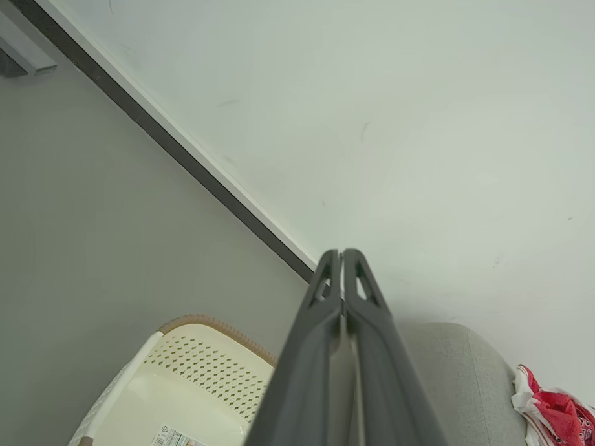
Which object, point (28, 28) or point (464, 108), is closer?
point (464, 108)

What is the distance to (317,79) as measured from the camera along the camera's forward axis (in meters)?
0.579

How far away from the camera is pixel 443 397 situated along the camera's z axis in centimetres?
53.1

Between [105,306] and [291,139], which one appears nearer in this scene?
[105,306]

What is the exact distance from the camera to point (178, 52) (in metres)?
0.617

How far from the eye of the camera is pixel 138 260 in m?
0.571

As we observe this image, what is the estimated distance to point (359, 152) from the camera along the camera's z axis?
2.073 ft

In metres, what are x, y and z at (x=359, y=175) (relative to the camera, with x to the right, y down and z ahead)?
(0.132, -0.100, 0.658)

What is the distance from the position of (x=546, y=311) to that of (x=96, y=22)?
1.181 m

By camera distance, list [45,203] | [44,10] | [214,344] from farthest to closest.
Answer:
[44,10]
[45,203]
[214,344]

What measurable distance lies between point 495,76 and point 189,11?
53.7 cm

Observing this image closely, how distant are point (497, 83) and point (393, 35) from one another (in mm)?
195

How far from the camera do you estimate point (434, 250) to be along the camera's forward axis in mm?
711

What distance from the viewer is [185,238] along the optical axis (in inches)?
26.02

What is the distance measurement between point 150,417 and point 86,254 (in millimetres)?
262

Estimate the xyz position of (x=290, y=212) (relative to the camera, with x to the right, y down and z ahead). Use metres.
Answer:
(-0.015, -0.023, 0.754)

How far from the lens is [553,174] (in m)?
0.551
